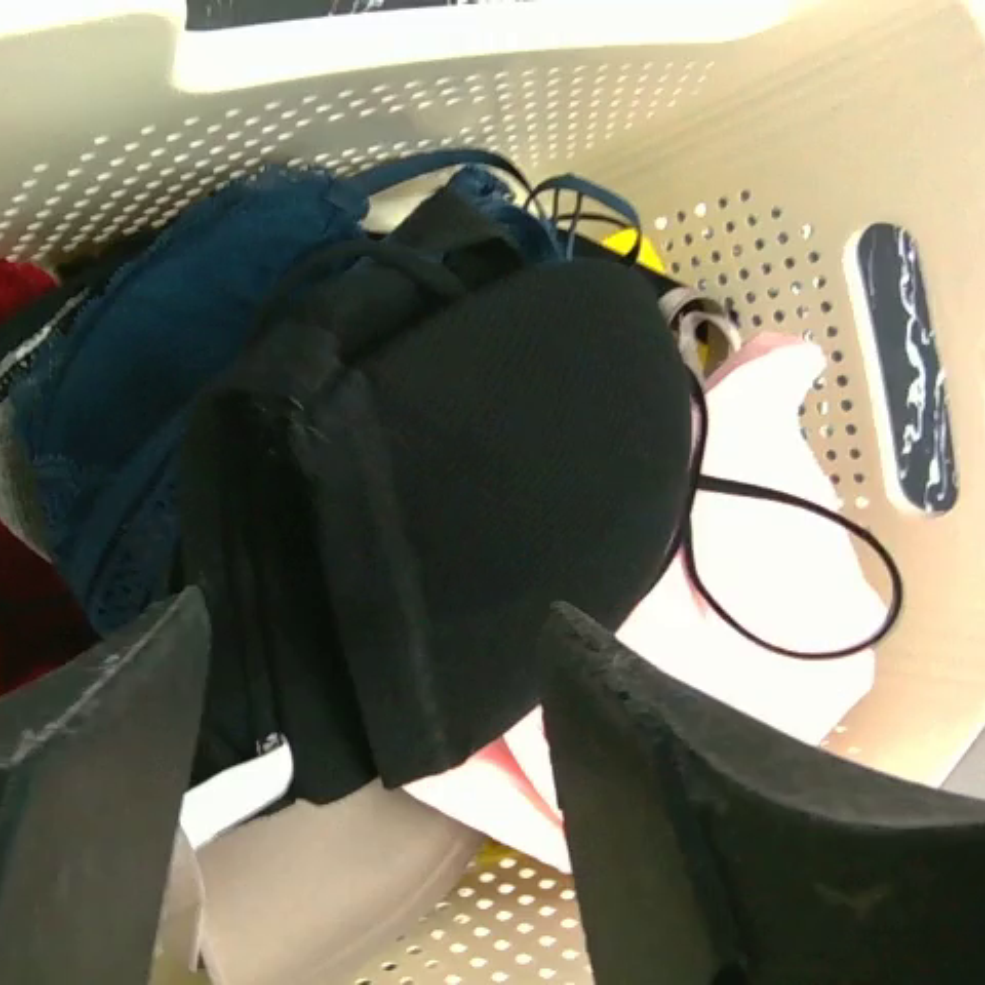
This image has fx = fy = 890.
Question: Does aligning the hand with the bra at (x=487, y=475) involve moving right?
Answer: Yes.

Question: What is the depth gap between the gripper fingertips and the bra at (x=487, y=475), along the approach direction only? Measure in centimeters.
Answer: 4.7

